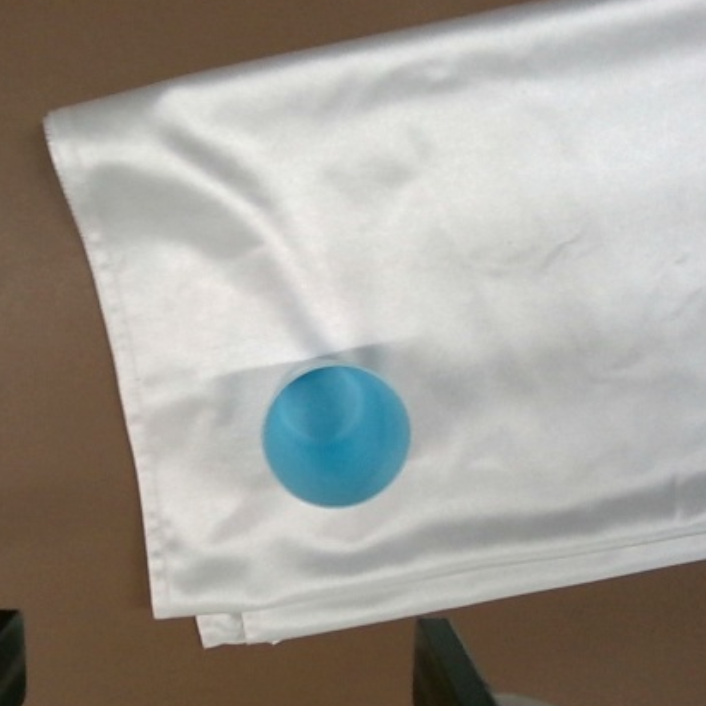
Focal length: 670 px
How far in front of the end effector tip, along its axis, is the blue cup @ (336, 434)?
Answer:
The forward distance from the fingertips along the gripper's axis to the blue cup @ (336, 434) is 24.4 cm.
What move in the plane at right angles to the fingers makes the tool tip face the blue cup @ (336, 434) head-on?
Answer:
Before approaching the blue cup @ (336, 434), the arm must first move 5.5 cm to the right and 1.8 cm up.
